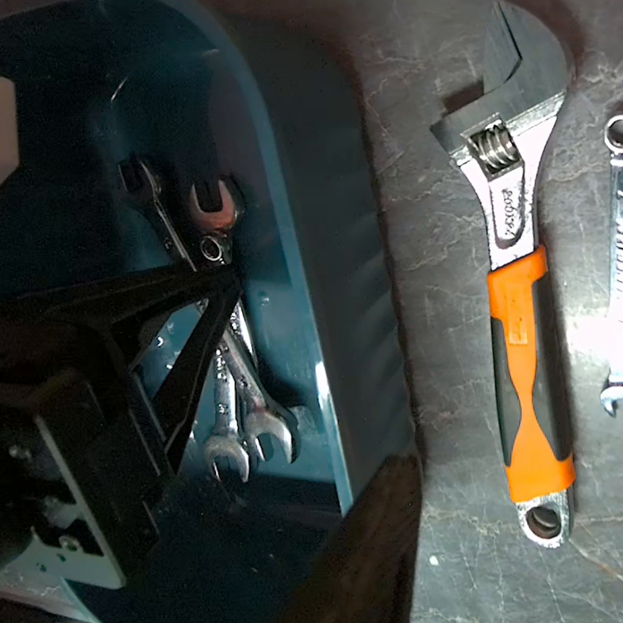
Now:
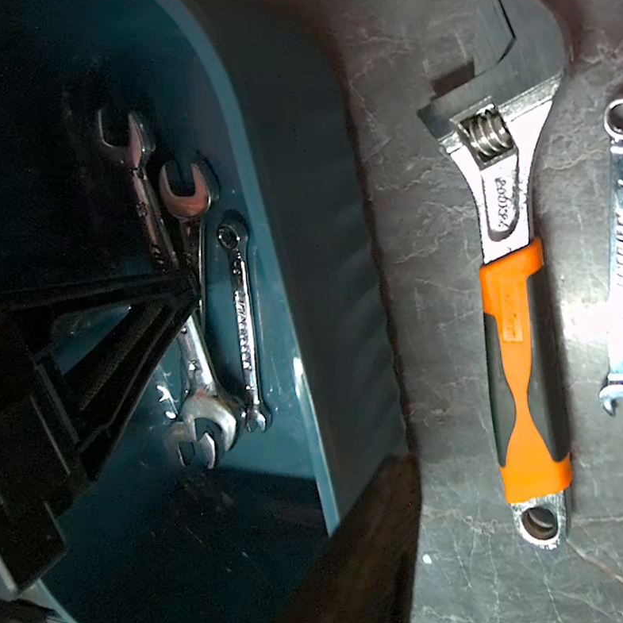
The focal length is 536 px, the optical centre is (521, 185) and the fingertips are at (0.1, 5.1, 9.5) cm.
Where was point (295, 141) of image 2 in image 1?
[319, 153]
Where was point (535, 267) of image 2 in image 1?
[539, 273]
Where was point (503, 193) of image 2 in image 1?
[510, 203]
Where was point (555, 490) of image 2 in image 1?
[558, 489]
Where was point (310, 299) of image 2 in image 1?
[330, 304]
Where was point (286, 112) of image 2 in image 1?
[310, 126]
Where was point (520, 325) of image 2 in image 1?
[525, 329]
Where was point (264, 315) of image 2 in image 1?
[282, 323]
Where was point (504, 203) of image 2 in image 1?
[510, 213]
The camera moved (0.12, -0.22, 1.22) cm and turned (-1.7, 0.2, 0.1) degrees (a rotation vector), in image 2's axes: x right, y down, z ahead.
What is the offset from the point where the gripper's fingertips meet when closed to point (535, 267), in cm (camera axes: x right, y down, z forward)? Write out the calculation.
Match in image 1: (539, 273)
Lens distortion: small, but non-square pixels can throw off triangulation
Estimated depth ≈ 18.7 cm
Right of the camera ≈ 0.5 cm
Down from the camera ≈ 2.7 cm
Offset = (right, down, depth) - fingertips = (0.5, 2.7, 18.7) - (0.1, 5.1, 9.5) = (0.4, -2.4, 9.2) cm
Between the fingers? no
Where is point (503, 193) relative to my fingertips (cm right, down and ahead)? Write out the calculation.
Match in image 1: (510, 203)
Lens distortion: small
Without the rotation = (510, 203) rotated by (1.7, -0.2, -0.1) degrees = (508, 187)
Parallax in y = 187 - 193 = -6 px, too small to triangulate
Estimated depth ≈ 18.5 cm
Right of the camera = (x - centre x) * depth / focal length = (503 - 521) * 18.5 / 536 = -0.6 cm
Down from the camera = (y - centre y) * depth / focal length = (193 - 185) * 18.5 / 536 = 0.3 cm
Offset = (right, down, depth) - fingertips = (-0.6, 0.3, 18.5) - (0.1, 5.1, 9.5) = (-0.7, -4.8, 9.0) cm
Between the fingers? no
